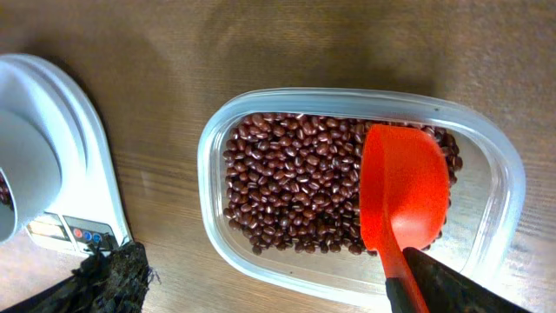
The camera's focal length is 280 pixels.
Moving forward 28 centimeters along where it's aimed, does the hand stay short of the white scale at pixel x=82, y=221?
no
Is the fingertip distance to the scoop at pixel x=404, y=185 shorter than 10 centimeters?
yes
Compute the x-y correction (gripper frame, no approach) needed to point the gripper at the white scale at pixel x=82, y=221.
left 207 millimeters; down 116 millimeters
